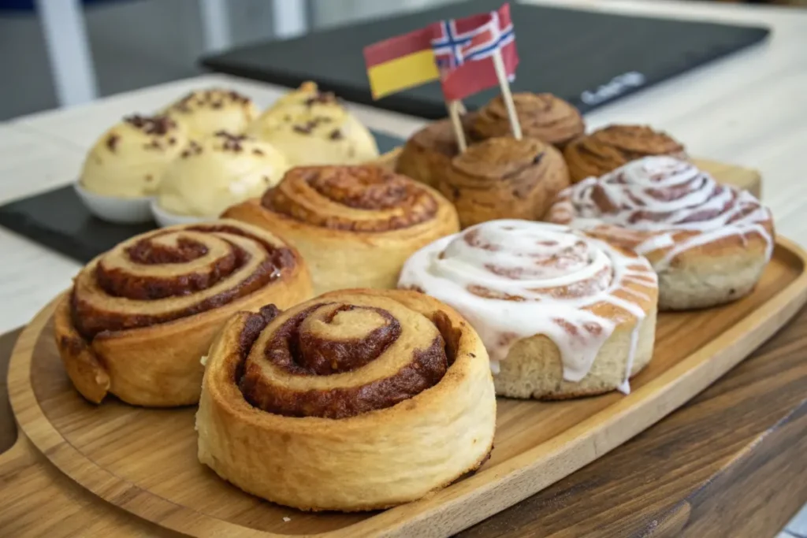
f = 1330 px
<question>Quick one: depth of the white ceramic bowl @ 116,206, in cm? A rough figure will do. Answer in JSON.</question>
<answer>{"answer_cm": 74}</answer>
